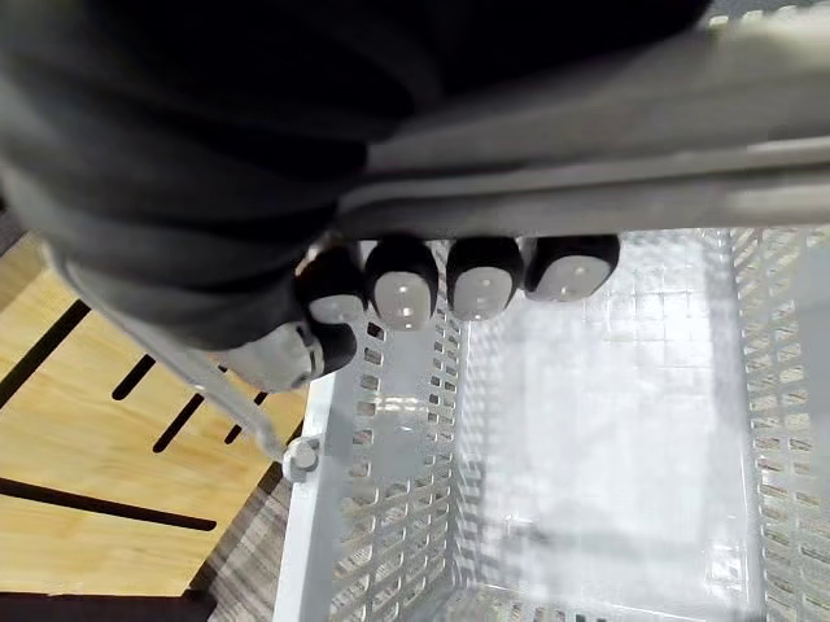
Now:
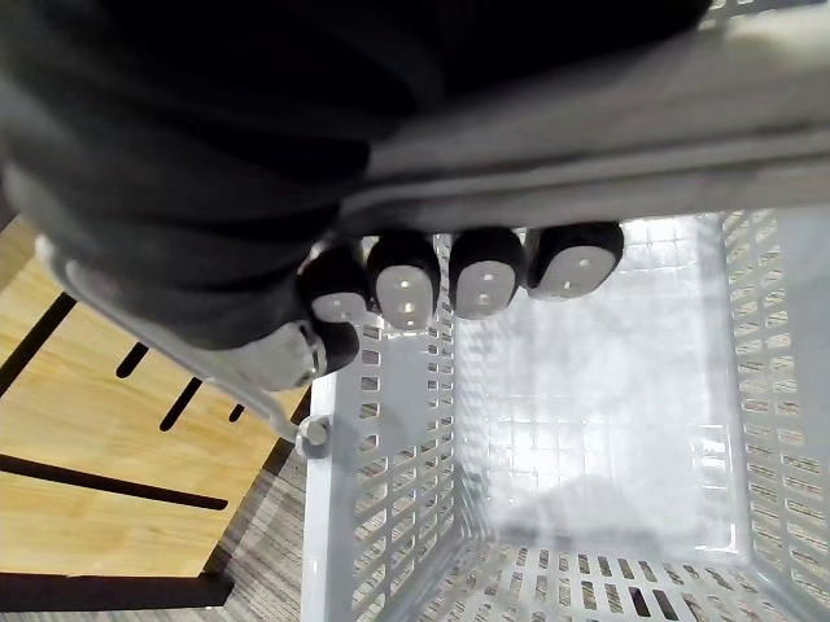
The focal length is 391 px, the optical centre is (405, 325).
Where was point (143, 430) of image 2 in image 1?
[135, 452]
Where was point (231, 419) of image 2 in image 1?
[226, 441]
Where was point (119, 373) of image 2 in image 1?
[115, 395]
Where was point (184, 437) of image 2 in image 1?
[176, 458]
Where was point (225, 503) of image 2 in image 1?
[213, 524]
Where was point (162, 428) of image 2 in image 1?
[155, 449]
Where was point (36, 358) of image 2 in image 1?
[31, 380]
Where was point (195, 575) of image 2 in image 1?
[178, 594]
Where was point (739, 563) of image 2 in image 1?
out of view
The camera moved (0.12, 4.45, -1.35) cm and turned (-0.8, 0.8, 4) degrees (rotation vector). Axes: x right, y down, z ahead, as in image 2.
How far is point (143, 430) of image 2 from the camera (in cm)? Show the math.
Match in image 1: (135, 452)
Lens distortion: small
With the camera's turn undone = (135, 452) rotated by (0.8, -0.8, -4) degrees = (138, 466)
Disparity in y = 466 - 430 = 36 px
Pixels from centre = 466 - 325 = 141 px
Depth = (focal length * move down - pixels from centre * move ahead) / disparity = (391 * 4.45 - 141 * (-1.35)) / 36 = (1739.95 - (-190.35)) / 36 = 1930.3 / 36 = 53.6 cm
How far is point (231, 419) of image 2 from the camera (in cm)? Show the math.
Match in image 1: (226, 441)
Lens distortion: small
With the camera's turn undone = (226, 441) rotated by (0.8, -0.8, -4) degrees = (229, 448)
Disparity in y = 448 - 419 = 29 px
Pixels from centre = 448 - 325 = 123 px
Depth = (focal length * move down - pixels from centre * move ahead) / disparity = (391 * 4.45 - 123 * (-1.35)) / 29 = (1739.95 - (-166.05)) / 29 = 1906 / 29 = 65.7 cm
